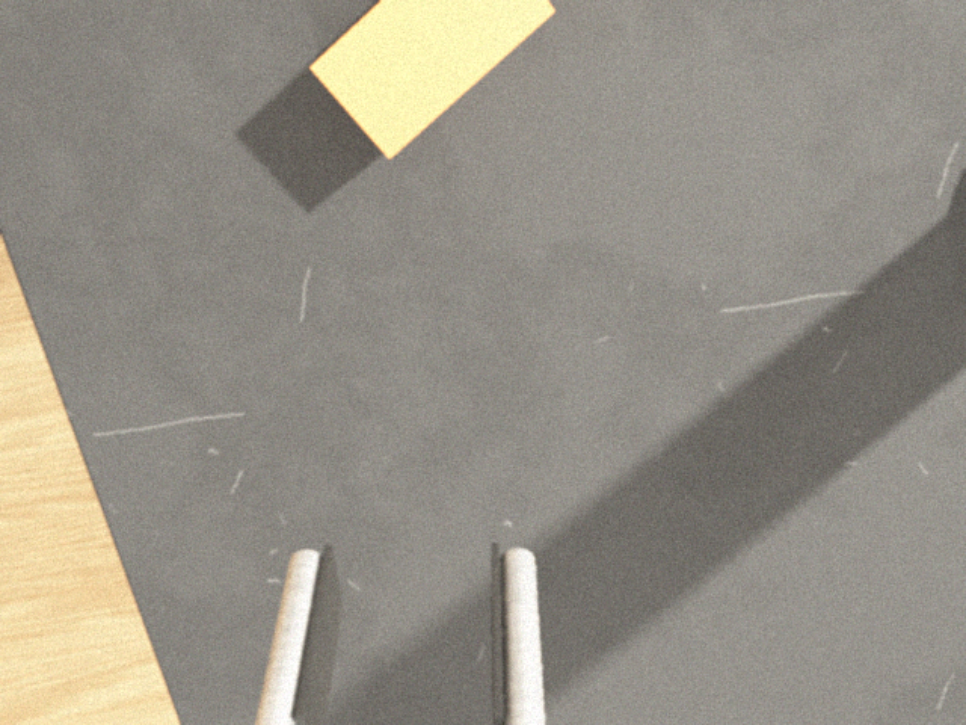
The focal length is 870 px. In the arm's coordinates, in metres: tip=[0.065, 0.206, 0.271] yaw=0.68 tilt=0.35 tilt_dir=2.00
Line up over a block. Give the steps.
Block: at (420, 59)
Going straight down, the gripper lands at: (404, 249)
Offset right in the image ≈ 0.008 m
Offset up in the image ≈ 0.068 m
Image right, in the arm's axes = (cos(yaw), sin(yaw)) = (cos(0.68), sin(0.68)) = (0.778, 0.629)
Image up, in the arm's axes = (-sin(yaw), cos(yaw)) = (-0.629, 0.778)
Move = offset right · image right + offset up · image up = 0.008 · (0.778, 0.629) + 0.068 · (-0.629, 0.778) = (-0.037, 0.058) m
Target = tip + move = (0.065, 0.206) + (-0.037, 0.058) = (0.028, 0.264) m
Distance to move = √((-0.037)² + 0.058²) = 0.069 m
Lined up before moving (within 0.02 m)? 0.069 ≥ 0.02, so no
